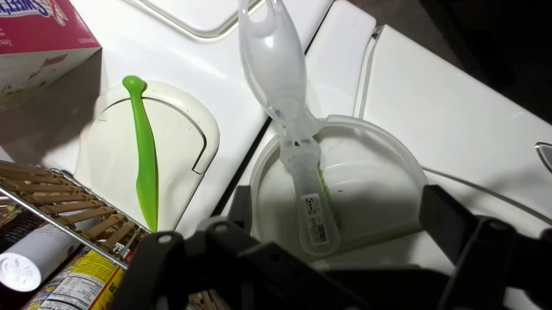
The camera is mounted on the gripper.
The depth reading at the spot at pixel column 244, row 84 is 32.4 cm.
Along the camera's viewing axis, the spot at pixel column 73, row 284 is 27.8 cm out.
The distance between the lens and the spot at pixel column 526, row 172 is 38.0 cm.
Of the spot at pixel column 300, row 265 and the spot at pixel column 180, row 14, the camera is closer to the spot at pixel column 300, row 265.
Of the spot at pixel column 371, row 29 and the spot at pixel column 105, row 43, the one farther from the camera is the spot at pixel column 371, row 29.
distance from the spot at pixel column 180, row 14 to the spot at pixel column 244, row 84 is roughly 9.1 cm
